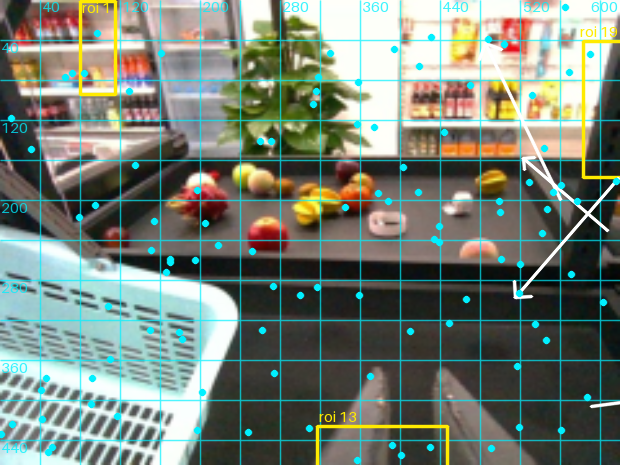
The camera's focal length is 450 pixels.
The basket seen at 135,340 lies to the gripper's left.
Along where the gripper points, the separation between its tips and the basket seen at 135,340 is 29.3 centimetres.
